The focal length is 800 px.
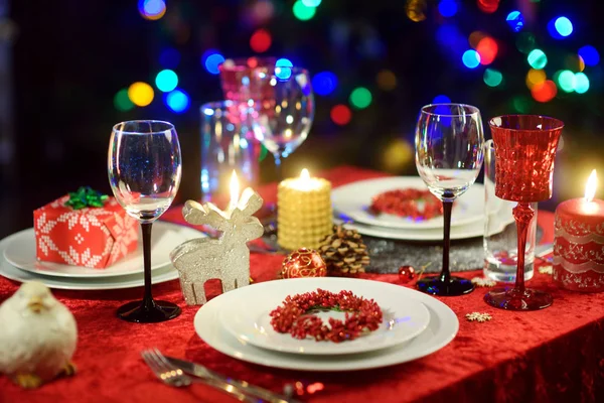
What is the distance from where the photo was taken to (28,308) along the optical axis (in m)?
1.00

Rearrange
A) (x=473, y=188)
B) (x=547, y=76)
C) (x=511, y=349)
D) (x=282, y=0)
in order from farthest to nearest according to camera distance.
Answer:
(x=282, y=0), (x=547, y=76), (x=473, y=188), (x=511, y=349)

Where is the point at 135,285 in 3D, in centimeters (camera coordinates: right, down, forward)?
(-28, 14, 135)

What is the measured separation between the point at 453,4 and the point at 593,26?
62 cm

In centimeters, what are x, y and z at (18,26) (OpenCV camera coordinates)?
(-159, -98, 447)

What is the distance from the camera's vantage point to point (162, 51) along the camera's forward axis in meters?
4.54

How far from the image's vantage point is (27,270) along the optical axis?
1392 millimetres

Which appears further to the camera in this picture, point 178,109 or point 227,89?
point 178,109

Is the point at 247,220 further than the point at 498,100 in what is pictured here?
No

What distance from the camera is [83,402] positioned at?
0.98 m

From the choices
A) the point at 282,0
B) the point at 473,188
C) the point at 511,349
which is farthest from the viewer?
the point at 282,0

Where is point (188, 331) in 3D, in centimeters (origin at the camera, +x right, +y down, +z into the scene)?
(-17, 20, 120)

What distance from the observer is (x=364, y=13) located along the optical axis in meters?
4.21

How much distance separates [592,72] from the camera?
138 inches

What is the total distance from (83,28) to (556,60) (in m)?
2.66

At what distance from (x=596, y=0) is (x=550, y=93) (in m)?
0.45

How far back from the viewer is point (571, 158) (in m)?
3.93

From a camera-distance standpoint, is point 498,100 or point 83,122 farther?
point 83,122

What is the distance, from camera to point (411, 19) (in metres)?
3.96

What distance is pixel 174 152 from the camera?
4.03 ft

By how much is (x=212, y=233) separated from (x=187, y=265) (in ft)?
1.37

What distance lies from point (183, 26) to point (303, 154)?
101 cm

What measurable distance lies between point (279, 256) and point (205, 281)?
0.28m
